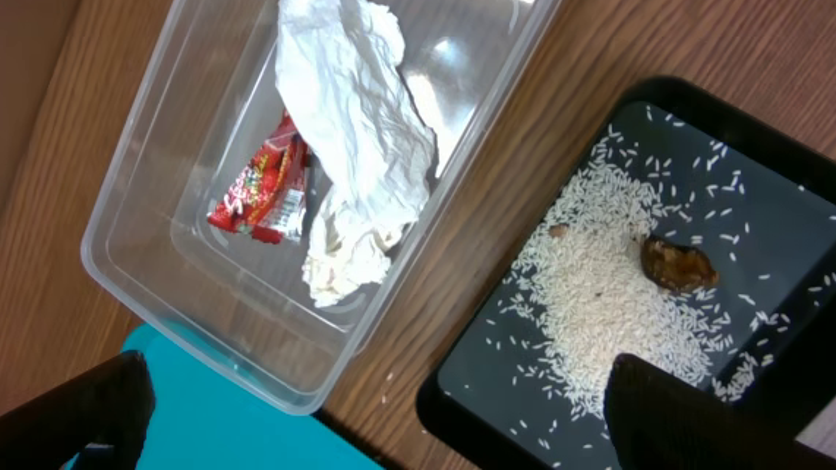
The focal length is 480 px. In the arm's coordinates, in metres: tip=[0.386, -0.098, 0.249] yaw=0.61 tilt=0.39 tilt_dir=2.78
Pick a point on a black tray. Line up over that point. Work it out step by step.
Black tray: pixel (473, 406)
Spot straight below the gripper: (460, 215)
Error right in the image ≈ 0.014 m
Error up in the image ≈ -0.141 m
Image right, in the arm's axes = (cos(yaw), sin(yaw)) = (cos(0.61), sin(0.61)) = (0.820, 0.573)
Image up, in the arm's axes = (-sin(yaw), cos(yaw)) = (-0.573, 0.820)
Move = error right · image right + error up · image up = 0.014 · (0.820, 0.573) + (-0.141) · (-0.573, 0.820) = (0.092, -0.108) m
New position = tip + move = (0.386, -0.098) + (0.092, -0.108) = (0.478, -0.206) m
Length of the move = √(0.092² + (-0.108)²) = 0.142 m
Lined up before moving (within 0.02 m)? 0.142 ≥ 0.02, so no
